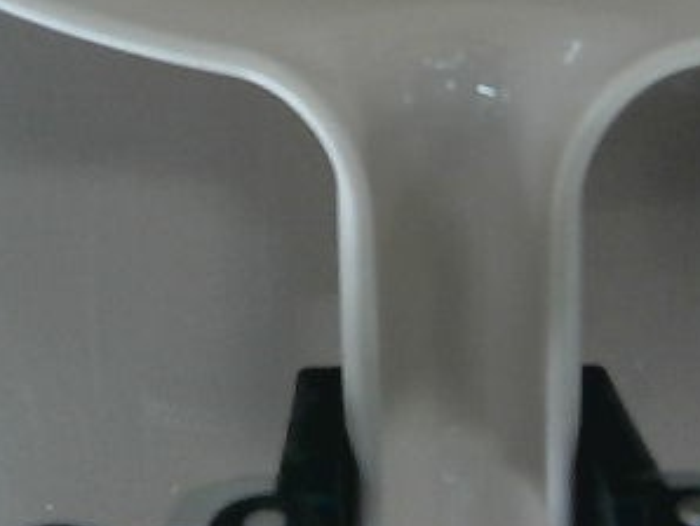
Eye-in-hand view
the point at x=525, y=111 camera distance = 151 millimeters
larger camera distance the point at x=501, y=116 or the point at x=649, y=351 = the point at x=649, y=351
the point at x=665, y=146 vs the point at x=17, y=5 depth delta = 64 millimeters
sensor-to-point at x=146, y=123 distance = 206 millimeters
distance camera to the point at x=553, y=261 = 145 millimeters
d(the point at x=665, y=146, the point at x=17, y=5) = 121 millimeters
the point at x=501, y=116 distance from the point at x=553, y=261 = 23 millimeters
